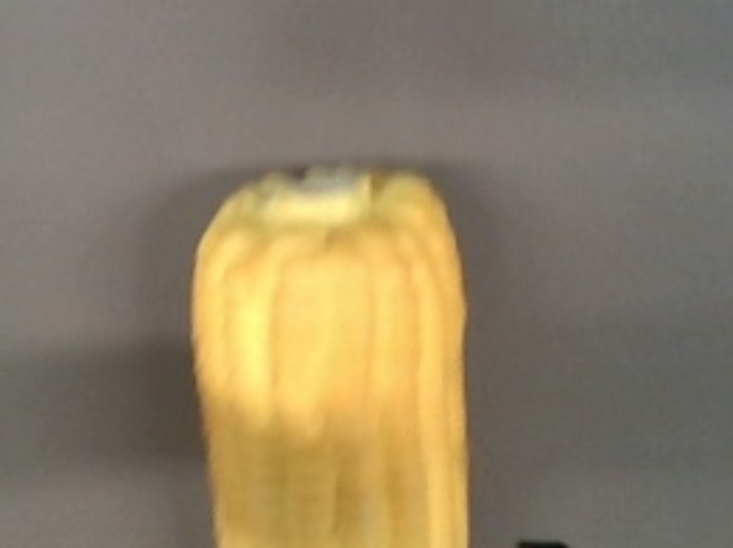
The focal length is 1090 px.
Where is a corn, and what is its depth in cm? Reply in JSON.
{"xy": [328, 272], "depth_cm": 17.8}
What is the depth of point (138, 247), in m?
0.224
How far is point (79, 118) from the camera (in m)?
0.216
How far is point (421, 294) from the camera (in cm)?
18.1
